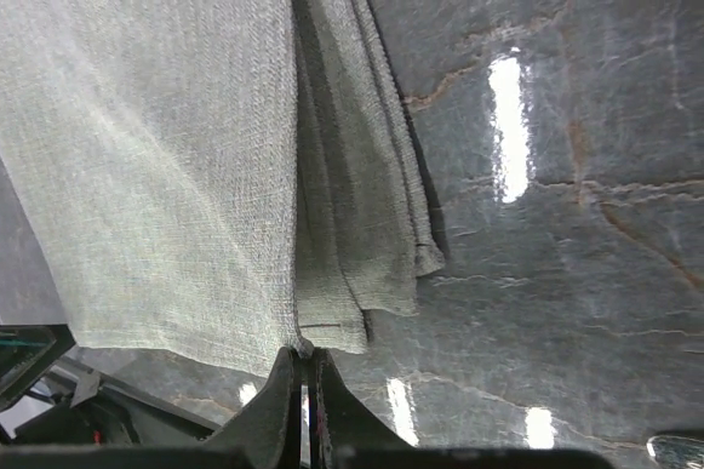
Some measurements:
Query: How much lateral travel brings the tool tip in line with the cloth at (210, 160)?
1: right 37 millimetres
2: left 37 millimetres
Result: 2
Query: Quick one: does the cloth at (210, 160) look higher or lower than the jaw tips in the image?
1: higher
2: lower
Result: 1
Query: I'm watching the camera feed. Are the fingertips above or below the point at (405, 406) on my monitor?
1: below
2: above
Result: 2
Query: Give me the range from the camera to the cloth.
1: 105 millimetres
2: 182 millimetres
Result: 2
